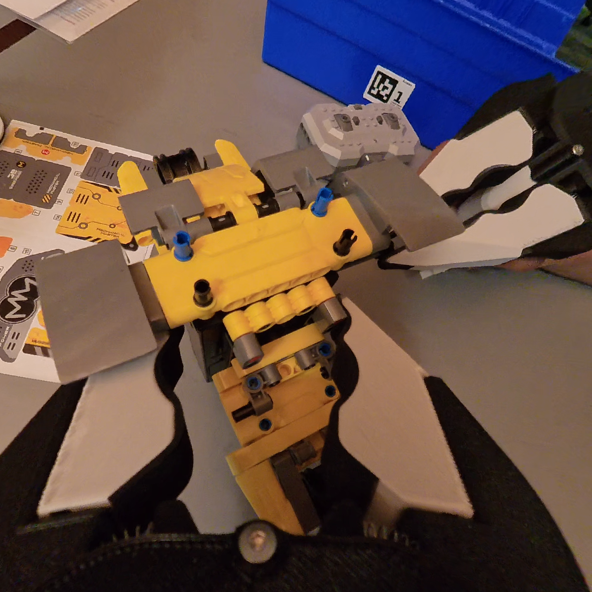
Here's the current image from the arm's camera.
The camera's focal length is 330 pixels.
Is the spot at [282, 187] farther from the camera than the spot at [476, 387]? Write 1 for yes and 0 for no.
0
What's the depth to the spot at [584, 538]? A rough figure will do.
The range from the camera to the spot at [584, 538] is 0.22 m.
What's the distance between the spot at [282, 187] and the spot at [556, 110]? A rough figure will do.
A string stretched from the spot at [282, 187] to the spot at [556, 110] would measure 0.16 m.
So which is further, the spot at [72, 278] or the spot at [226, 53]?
Of the two, the spot at [72, 278] and the spot at [226, 53], the farther is the spot at [226, 53].
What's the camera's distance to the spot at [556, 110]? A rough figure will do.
In camera coordinates, the spot at [556, 110] has a depth of 0.19 m.
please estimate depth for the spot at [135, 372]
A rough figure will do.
The spot at [135, 372] is at a depth of 0.09 m.
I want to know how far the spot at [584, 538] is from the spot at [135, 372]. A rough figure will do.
A string stretched from the spot at [584, 538] to the spot at [135, 372] would measure 0.30 m.
